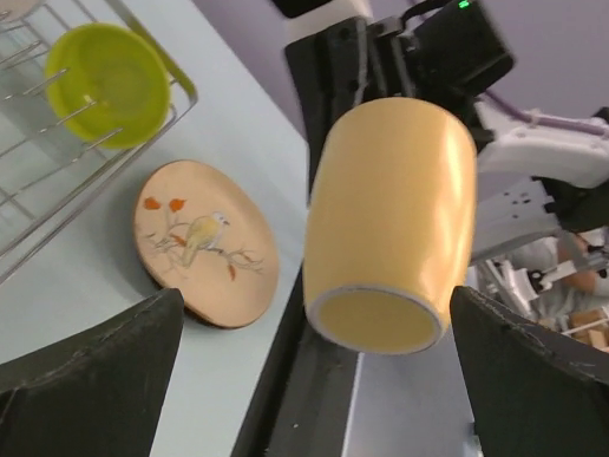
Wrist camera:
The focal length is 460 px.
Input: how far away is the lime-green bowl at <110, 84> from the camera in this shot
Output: Approx. 45.9 cm
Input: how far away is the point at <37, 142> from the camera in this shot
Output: Approx. 44.8 cm
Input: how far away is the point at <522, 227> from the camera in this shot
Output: Approx. 58.3 cm
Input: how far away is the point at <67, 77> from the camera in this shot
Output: Approx. 44.1 cm
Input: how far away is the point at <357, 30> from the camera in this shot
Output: Approx. 27.6 cm
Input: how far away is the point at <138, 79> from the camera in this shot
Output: Approx. 45.1 cm
